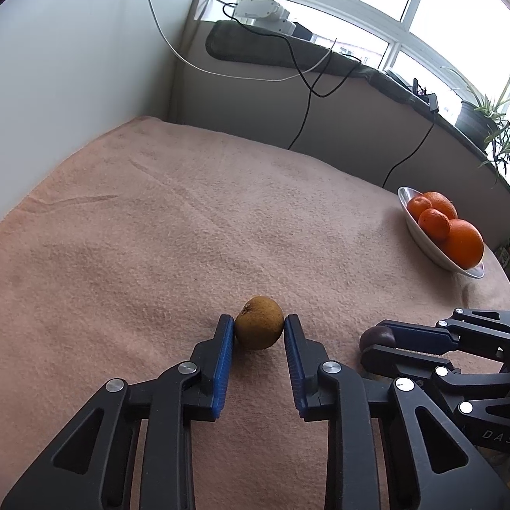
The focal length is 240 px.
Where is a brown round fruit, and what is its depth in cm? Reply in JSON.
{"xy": [259, 323], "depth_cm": 11.5}
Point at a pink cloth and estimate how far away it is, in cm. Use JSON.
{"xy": [145, 242], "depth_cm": 15.6}
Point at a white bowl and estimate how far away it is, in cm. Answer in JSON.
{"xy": [422, 242], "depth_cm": 24.8}
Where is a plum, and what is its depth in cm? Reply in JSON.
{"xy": [376, 337], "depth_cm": 13.1}
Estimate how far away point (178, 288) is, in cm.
13.9
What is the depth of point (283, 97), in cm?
39.0
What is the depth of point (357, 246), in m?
0.223
